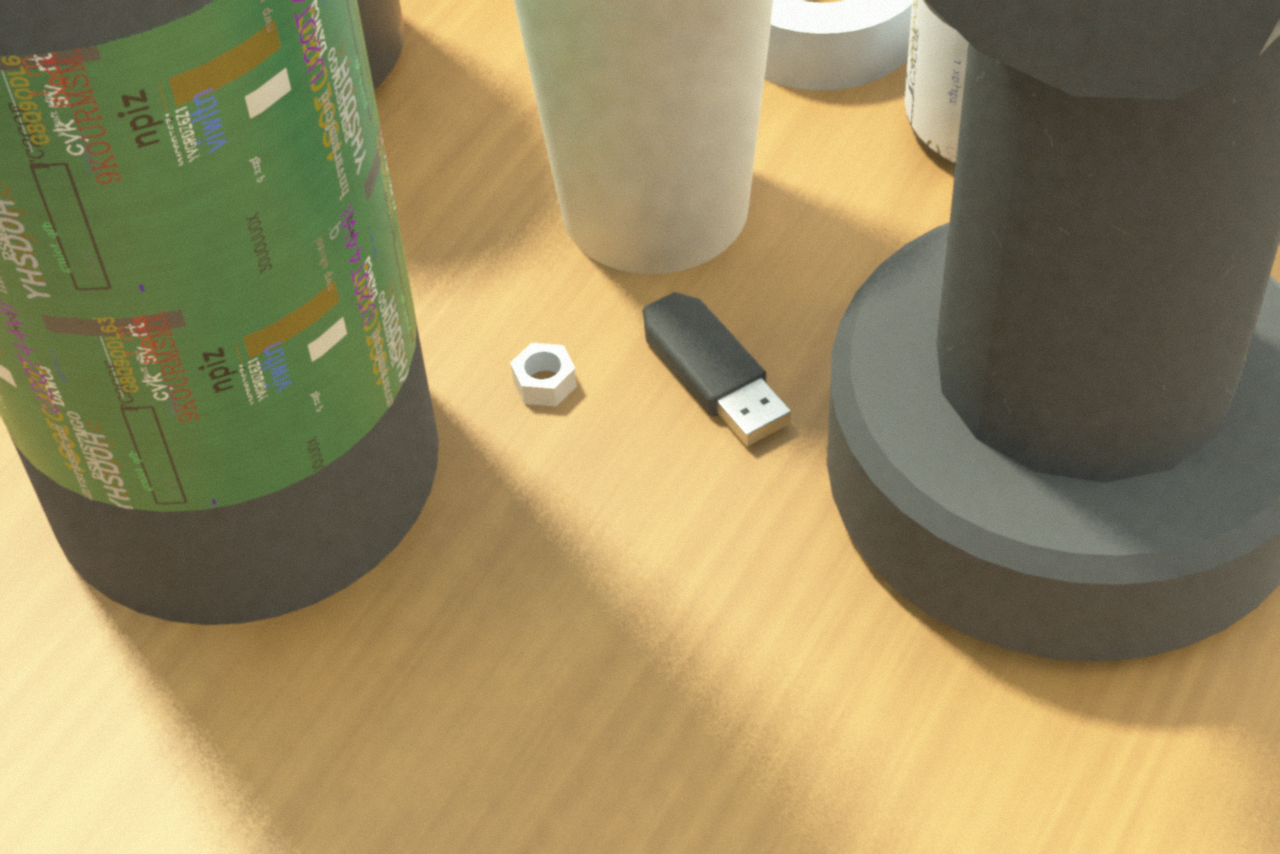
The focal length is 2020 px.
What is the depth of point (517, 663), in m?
0.42
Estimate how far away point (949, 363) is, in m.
0.41
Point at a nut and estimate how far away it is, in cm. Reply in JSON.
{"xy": [543, 362], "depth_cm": 46.7}
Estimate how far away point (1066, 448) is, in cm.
39.2
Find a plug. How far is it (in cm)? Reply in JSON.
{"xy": [713, 366], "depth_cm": 45.8}
